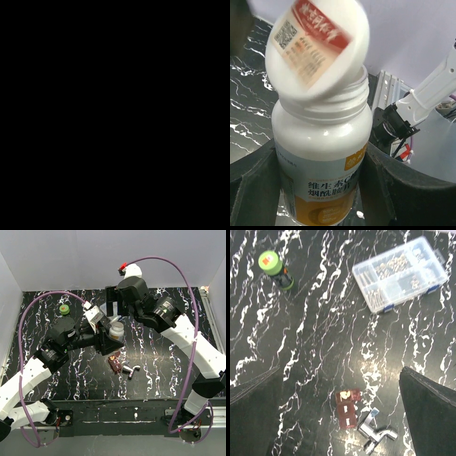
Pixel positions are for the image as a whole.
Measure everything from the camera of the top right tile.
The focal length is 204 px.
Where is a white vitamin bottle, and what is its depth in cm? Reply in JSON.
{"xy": [322, 150], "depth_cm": 8.4}
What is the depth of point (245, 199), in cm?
7.3
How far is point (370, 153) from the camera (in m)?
0.106
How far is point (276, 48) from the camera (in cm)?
8.3
